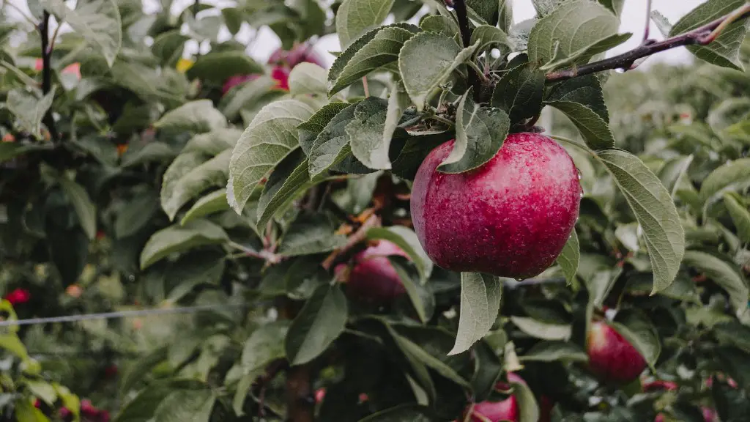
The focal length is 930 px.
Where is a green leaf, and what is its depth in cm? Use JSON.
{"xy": [650, 212], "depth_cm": 48.3}
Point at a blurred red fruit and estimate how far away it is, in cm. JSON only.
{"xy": [375, 274], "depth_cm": 72.5}
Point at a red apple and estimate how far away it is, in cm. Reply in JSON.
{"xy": [498, 208], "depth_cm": 45.8}
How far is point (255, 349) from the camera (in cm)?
69.2
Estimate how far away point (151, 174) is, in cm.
84.4
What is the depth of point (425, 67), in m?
0.438
